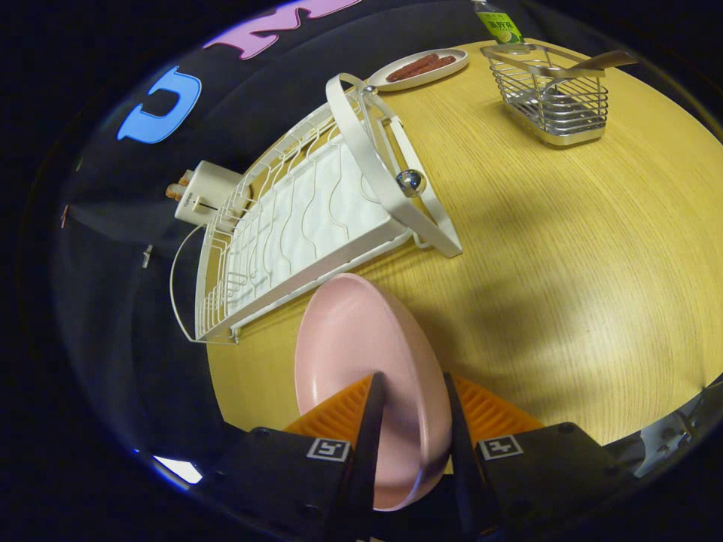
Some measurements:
1. Please report the distance between the lens and the dish rack @ 303,218. I need it in metres.
It's roughly 0.308 m from the lens.
2. Has the pink plate @ 359,353 got more than 0.08 m of space between it and the camera?
Yep
3. Checking: how far is the surface at 448,429 from my camera right now? I need it in metres.
The surface at 448,429 sits about 0.076 m away.
4. Of the surface at 526,321 and the surface at 413,122, which lies nearer to the camera?
The surface at 526,321 is in front.
5. Of the surface at 453,213 and the surface at 507,220, which sits deeper in the scene?
The more distant is the surface at 453,213.
6. camera to the surface at 508,294 distance pls
I need it in metres.
Looks like 0.137 m.
7. Give me the direct distance from the dish rack @ 303,218 to the pink plate @ 359,353. I need it in metres.
Roughly 0.211 m in a straight line.
